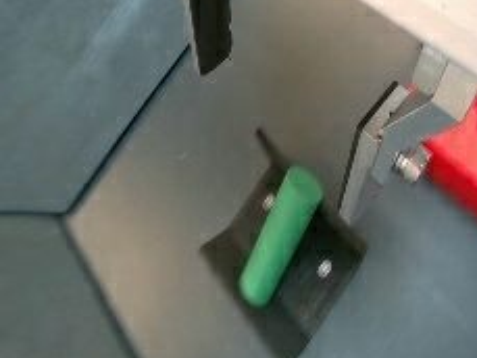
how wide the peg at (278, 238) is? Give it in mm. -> 30 mm
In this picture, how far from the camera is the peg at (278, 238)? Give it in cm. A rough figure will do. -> 27 cm
